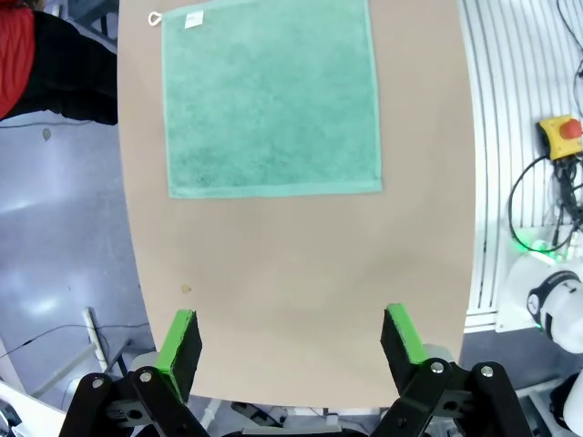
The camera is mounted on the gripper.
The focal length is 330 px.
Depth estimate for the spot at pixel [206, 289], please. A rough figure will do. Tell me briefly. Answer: 0.57m or so.
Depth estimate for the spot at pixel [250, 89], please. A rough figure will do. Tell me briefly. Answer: 0.48m or so.
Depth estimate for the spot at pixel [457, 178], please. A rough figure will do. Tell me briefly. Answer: 0.46m or so.
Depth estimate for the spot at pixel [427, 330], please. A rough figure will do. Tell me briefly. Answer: 0.52m or so.
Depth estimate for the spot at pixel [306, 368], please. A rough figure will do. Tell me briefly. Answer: 0.57m or so.
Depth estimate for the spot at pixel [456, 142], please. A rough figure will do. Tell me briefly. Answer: 0.45m or so.
